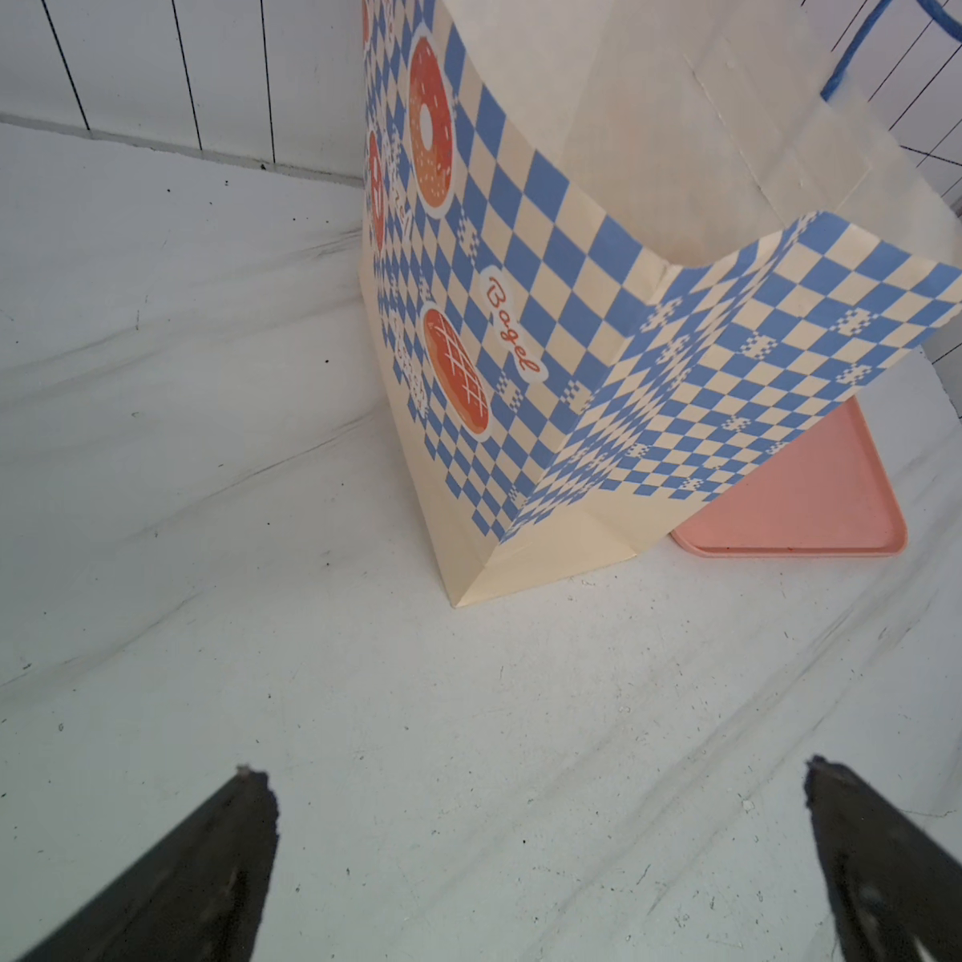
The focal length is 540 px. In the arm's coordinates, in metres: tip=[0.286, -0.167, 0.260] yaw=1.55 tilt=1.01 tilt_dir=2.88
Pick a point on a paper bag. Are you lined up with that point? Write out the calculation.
Paper bag: pixel (648, 349)
Where the gripper would land if lowered vertically: (367, 793)
Offset right in the picture ≈ 0.033 m
Offset up in the picture ≈ 0.099 m
Picture right, in the arm's axes = (cos(yaw), sin(yaw)) = (cos(1.55), sin(1.55)) = (0.021, 1.000)
Picture up, in the arm's axes = (-sin(yaw), cos(yaw)) = (-1.000, 0.021)
Move = offset right * picture right + offset up * picture up = 0.033 * (0.021, 1.000) + 0.099 * (-1.000, 0.021) = (-0.098, 0.035) m
New position = tip + move = (0.286, -0.167) + (-0.098, 0.035) = (0.188, -0.132) m
Length of the move = sqrt((-0.098)^2 + 0.035^2) = 0.104 m
Lined up (within 0.02 m)? 0.104 >= 0.02, so no
